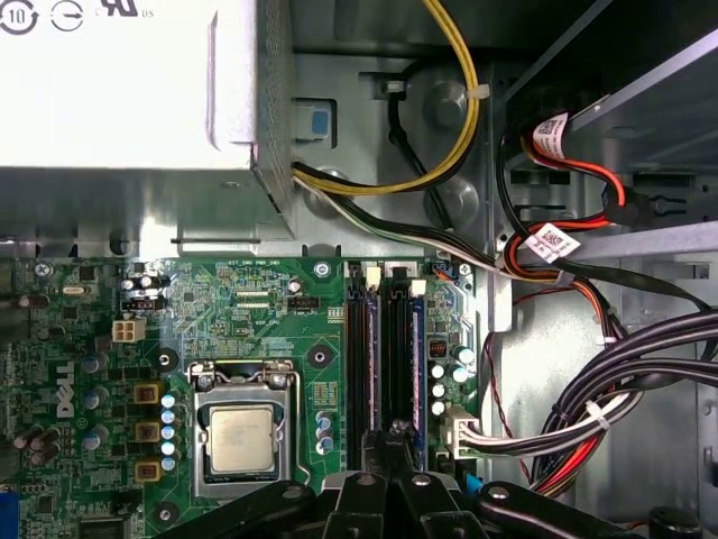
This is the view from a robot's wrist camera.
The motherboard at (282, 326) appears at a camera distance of twenty-two centimetres.
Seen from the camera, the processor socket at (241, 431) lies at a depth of twenty-one centimetres.
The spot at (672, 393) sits twenty-six centimetres from the camera.
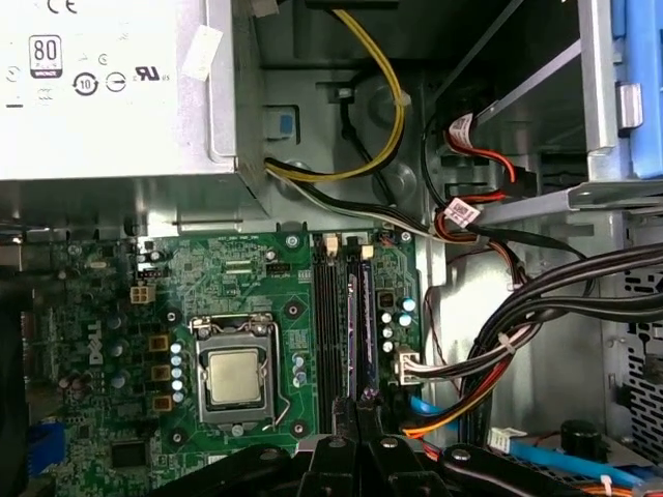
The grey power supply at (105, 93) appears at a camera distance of eleven centimetres.
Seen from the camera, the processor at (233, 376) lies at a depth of twenty-five centimetres.
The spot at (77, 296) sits twenty-five centimetres from the camera.
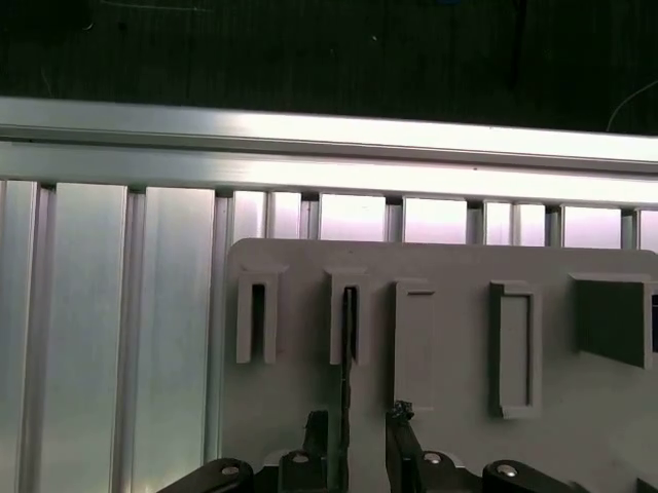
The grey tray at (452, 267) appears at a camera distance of nineteen centimetres.
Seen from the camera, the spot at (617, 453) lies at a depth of nineteen centimetres.
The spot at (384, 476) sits eighteen centimetres from the camera.
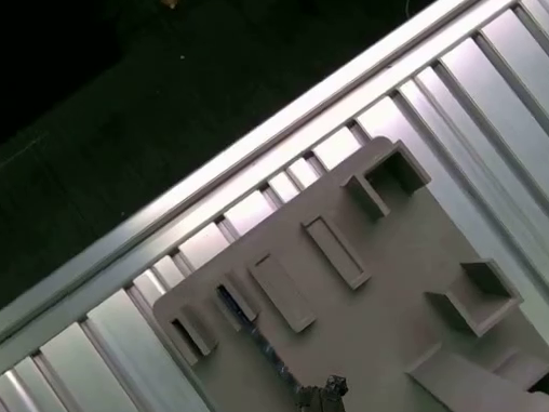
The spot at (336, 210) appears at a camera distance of thirty centimetres.
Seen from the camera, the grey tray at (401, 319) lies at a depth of twenty-nine centimetres.
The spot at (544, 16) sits thirty-two centimetres from the camera.
